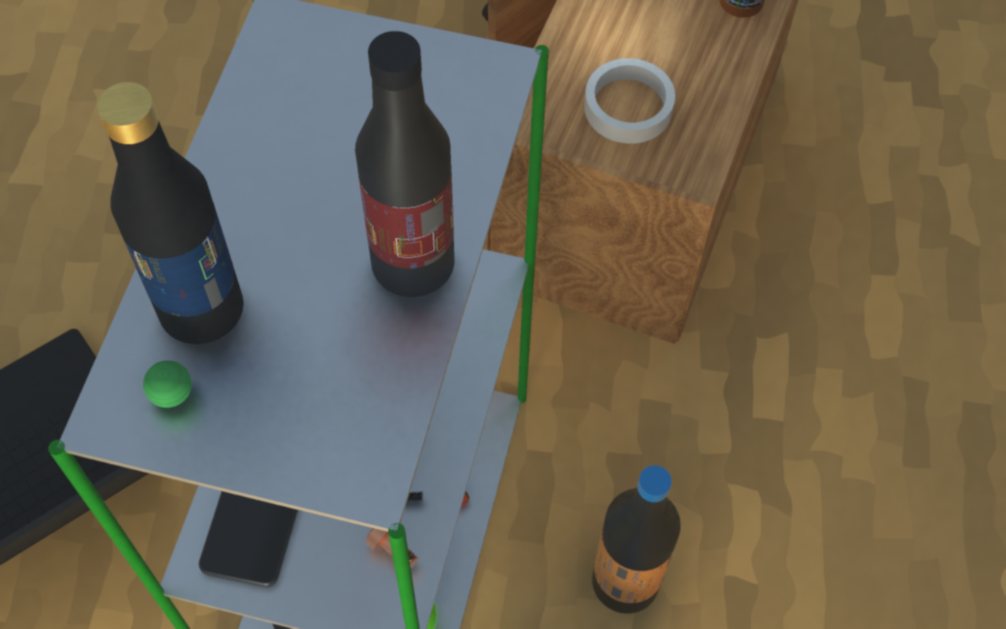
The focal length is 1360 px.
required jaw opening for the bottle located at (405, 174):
2.3 inches
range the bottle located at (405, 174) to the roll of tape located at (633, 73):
27.3 inches
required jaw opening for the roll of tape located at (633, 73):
3.6 inches
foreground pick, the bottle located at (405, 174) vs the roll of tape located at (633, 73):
The bottle
